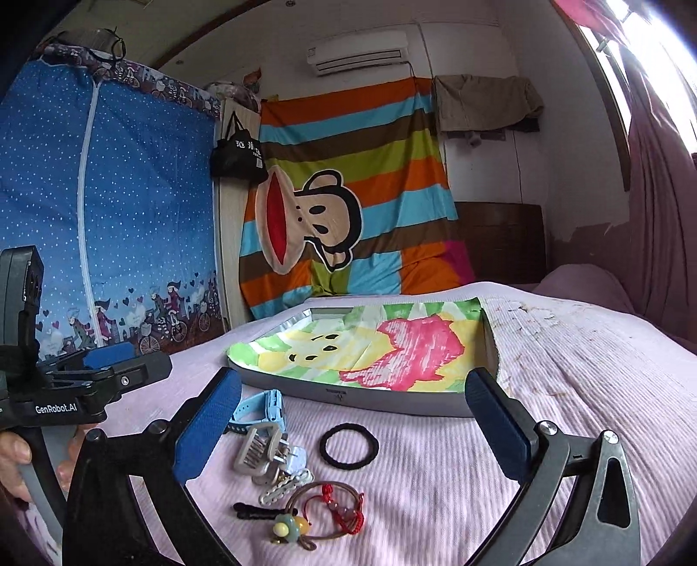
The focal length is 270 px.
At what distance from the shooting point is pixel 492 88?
1.24 meters

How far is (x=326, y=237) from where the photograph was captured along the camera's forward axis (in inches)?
61.68

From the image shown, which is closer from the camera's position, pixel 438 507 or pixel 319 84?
pixel 438 507

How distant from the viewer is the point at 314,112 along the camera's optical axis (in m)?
1.57

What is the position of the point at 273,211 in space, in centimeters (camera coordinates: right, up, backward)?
(-46.1, 49.4, -152.1)

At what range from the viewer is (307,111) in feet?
5.16

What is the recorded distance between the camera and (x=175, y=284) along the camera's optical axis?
96.8cm

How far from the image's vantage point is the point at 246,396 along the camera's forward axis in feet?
1.01

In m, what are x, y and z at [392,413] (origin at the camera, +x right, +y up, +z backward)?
(0.045, -0.126, -0.259)

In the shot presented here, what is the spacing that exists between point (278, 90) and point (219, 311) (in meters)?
1.93

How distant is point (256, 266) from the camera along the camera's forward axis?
149.4cm

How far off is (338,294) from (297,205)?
24.54 inches

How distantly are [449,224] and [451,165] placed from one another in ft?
1.53

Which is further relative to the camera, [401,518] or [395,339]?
[395,339]

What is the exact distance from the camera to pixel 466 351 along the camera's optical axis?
1.152ft

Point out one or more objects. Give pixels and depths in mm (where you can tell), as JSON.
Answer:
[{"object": "red cord bracelet", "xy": [344, 513]}, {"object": "white clip", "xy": [285, 484], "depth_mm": 187}, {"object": "black hair tie", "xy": [349, 445]}, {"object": "blue fabric wardrobe", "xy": [100, 218]}, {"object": "green bead", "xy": [290, 529]}]

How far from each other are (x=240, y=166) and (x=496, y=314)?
1369mm

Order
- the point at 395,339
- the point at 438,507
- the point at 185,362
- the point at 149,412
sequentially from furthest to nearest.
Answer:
the point at 395,339, the point at 185,362, the point at 149,412, the point at 438,507
